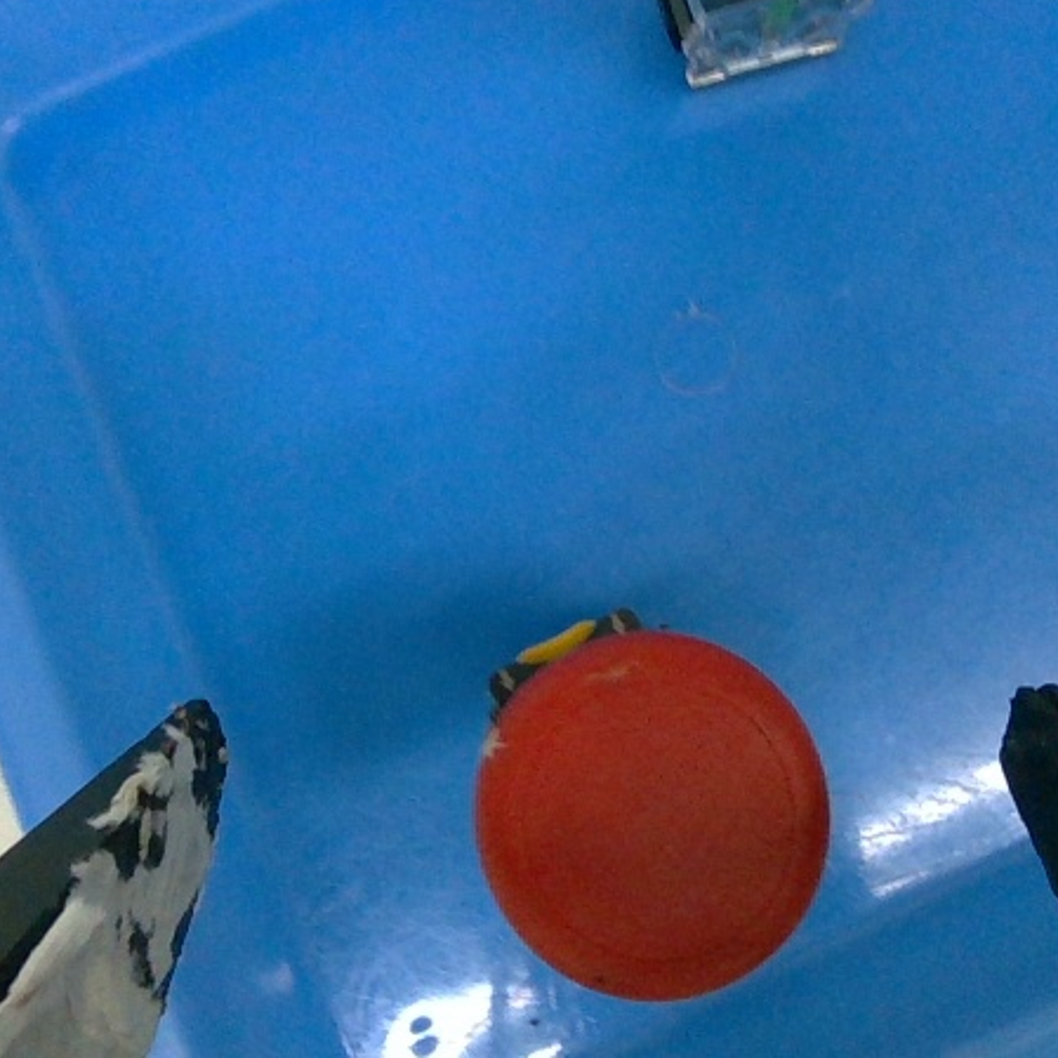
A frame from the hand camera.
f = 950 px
Looking at the red button @ [653, 816], how wide is it in centimetres? I'd say 3.8 cm.
What distance is the red button @ [653, 816] from the camera at in centimetres? About 10.0 cm from the camera.
